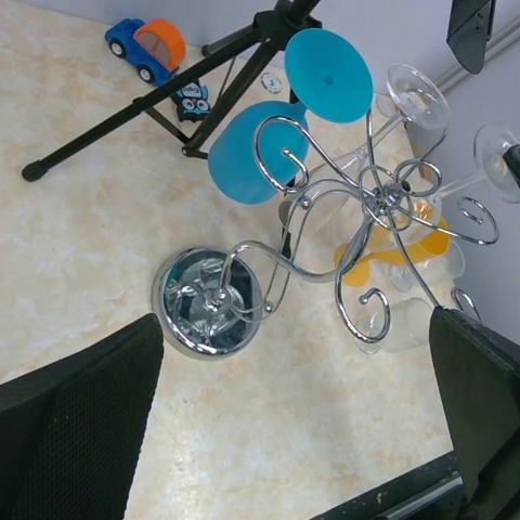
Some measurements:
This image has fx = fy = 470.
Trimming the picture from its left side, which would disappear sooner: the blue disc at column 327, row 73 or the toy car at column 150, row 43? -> the toy car
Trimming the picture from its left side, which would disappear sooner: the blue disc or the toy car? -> the toy car
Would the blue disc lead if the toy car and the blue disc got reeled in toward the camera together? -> yes
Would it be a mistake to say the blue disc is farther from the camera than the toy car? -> yes
